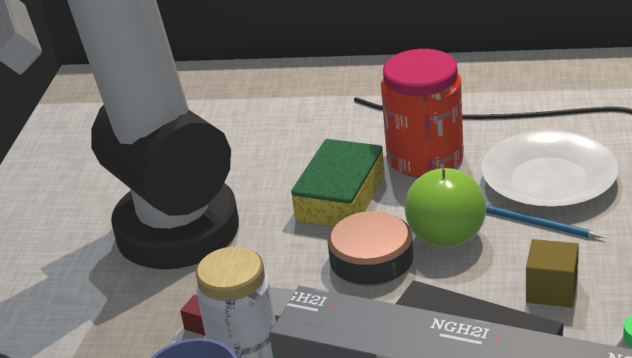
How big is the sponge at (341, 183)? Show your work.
Physical size: about 8.8 cm
Opposite edges: (299, 178), (376, 188)
Size in pixels = sqrt((376 - 299)^2 + (188 - 178)^2) = 78 px
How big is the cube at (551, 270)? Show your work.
Physical size: about 6.0 cm
Opposite edges: (548, 304), (554, 241)
Size in pixels = sqrt((554 - 548)^2 + (304 - 241)^2) = 63 px
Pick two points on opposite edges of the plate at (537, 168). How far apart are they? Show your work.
Physical size: about 14.4 cm
Opposite edges: (481, 168), (618, 168)
Size in pixels = 618 - 481 = 137 px
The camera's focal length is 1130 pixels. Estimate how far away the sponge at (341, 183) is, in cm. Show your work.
Distance from the camera = focal length * physical size / size in pixels = 1130 * 8.8 / 78 = 127.5 cm
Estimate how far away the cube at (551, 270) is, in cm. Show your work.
Distance from the camera = focal length * physical size / size in pixels = 1130 * 6.0 / 63 = 107.6 cm
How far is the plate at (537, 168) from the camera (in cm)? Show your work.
Distance from the camera = focal length * physical size / size in pixels = 1130 * 14.4 / 137 = 118.8 cm
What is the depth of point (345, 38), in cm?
151.7
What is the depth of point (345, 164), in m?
1.230
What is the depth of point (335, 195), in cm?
118.5
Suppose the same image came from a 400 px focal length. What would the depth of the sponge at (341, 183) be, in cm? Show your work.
Distance from the camera = focal length * physical size / size in pixels = 400 * 8.8 / 78 = 45.1 cm
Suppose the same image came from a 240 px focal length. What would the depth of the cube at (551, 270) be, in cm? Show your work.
Distance from the camera = focal length * physical size / size in pixels = 240 * 6.0 / 63 = 22.9 cm
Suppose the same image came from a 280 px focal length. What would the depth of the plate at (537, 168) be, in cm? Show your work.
Distance from the camera = focal length * physical size / size in pixels = 280 * 14.4 / 137 = 29.4 cm
